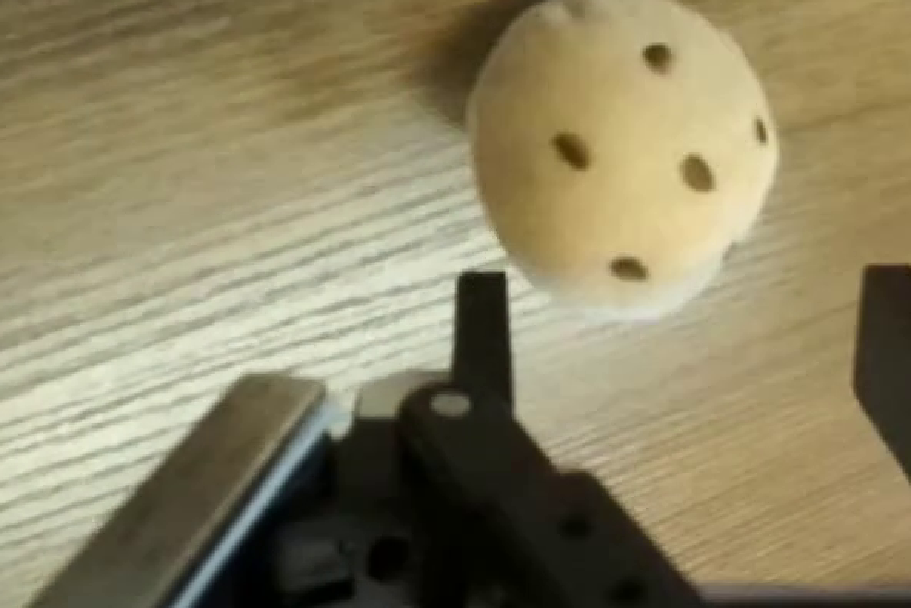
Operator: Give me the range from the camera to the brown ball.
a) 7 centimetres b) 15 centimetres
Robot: b)
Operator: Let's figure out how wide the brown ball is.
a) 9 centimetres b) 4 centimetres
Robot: b)
